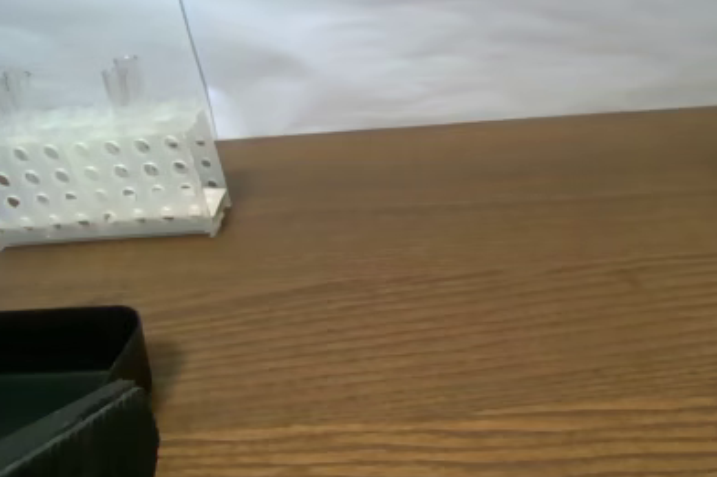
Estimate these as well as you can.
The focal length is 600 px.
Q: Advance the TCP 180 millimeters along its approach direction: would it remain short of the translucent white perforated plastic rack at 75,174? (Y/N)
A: Y.
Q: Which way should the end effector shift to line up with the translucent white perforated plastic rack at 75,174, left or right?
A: Left.
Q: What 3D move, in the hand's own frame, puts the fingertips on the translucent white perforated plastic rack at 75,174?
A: 279 millimeters left / 96 millimeters down / 334 millimeters forward.
